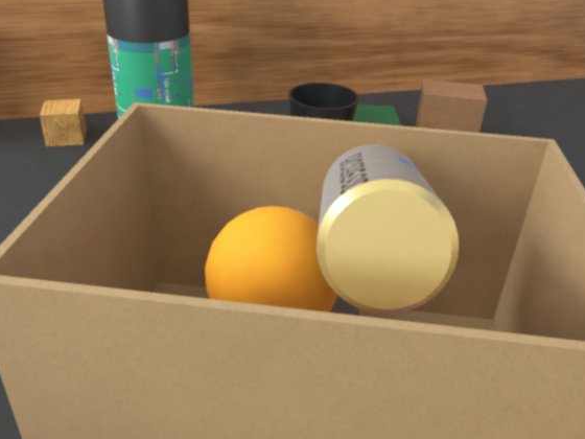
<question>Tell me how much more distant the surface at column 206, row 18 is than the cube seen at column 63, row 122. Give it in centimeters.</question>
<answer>10.8</answer>
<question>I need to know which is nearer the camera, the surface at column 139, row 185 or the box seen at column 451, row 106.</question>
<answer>surface at column 139, row 185</answer>
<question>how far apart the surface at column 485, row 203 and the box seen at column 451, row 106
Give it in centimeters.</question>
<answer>32.9</answer>
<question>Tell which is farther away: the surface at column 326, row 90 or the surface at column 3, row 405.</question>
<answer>surface at column 326, row 90</answer>
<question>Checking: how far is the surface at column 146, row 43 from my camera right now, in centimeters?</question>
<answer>57.3</answer>
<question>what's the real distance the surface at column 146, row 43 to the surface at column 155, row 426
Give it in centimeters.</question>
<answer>41.0</answer>
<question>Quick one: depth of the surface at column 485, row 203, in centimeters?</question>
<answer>41.6</answer>
